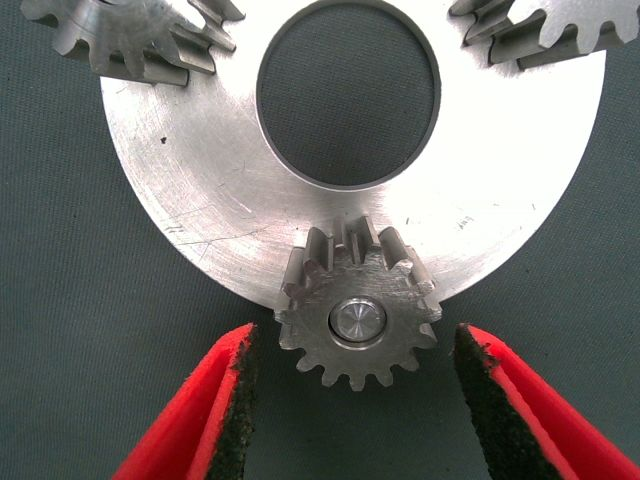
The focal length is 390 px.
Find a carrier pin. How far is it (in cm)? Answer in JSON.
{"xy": [358, 320], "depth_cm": 9.5}
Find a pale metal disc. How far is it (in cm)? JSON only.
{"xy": [199, 169], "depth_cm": 11.4}
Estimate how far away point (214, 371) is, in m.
0.08
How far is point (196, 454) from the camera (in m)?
0.06
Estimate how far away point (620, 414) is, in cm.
14.7
